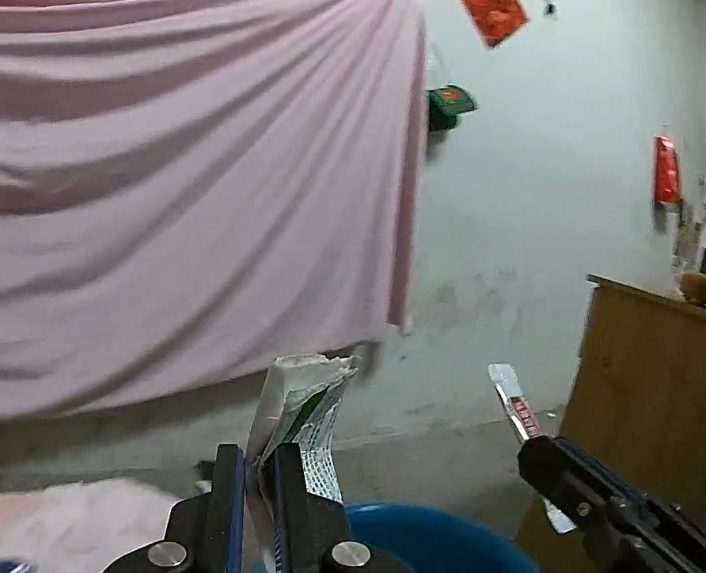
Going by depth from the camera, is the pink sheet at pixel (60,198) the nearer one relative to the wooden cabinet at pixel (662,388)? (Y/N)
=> N
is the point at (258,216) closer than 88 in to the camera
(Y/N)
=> Y
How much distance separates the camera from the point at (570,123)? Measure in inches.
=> About 70.2 in
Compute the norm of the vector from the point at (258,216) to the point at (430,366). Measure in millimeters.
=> About 800 mm
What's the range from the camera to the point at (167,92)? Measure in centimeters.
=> About 95.5 cm
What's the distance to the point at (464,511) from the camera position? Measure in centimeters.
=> About 123.2 cm
